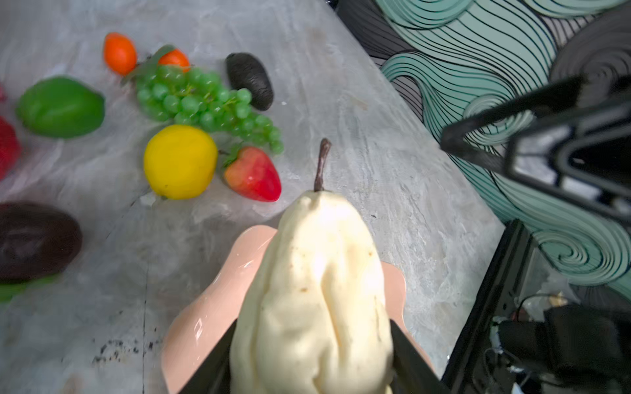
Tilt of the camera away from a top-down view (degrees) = 35
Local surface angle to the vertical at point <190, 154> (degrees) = 74
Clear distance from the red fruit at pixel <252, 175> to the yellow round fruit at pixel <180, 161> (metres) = 0.012
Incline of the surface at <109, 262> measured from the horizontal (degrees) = 0
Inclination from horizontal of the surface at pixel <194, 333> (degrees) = 51
